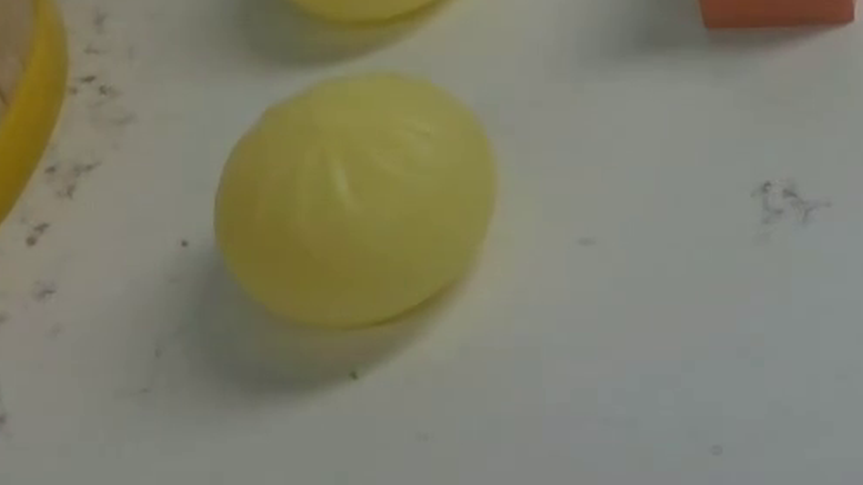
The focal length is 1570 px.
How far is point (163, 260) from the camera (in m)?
0.334
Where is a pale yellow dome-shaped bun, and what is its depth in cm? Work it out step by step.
Position in the image: (359, 167)
Edge pixels: (228, 264), (485, 136)
Size in the image = sqrt((485 - 228)**2 + (264 - 136)**2) = 287 px
Actual size ~ 5.4 cm
Distance from the camera = focal length * actual size / size in the image = 1570 * 5.4 / 287 = 29.5 cm
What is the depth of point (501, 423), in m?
0.285
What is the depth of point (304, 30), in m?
0.386
